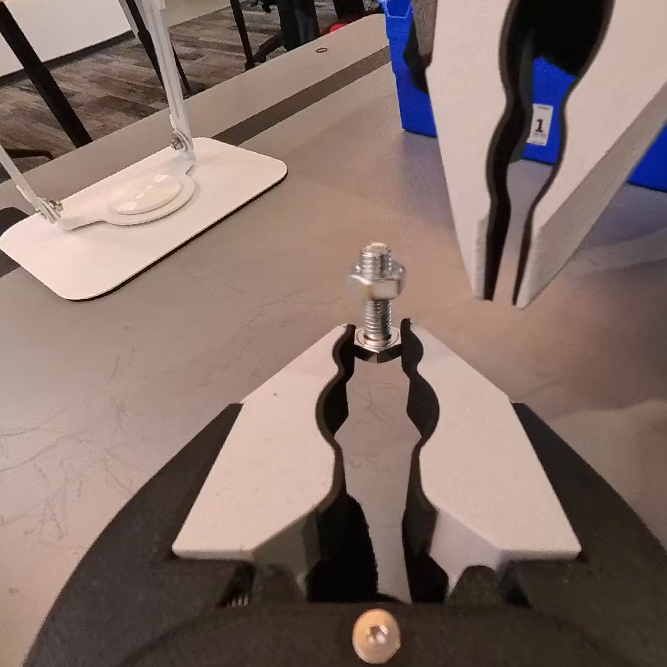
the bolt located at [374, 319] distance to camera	4.9in
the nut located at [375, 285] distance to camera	4.6in
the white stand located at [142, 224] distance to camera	14.5in
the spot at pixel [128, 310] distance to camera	11.7in
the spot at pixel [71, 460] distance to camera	8.6in
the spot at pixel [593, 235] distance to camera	10.4in
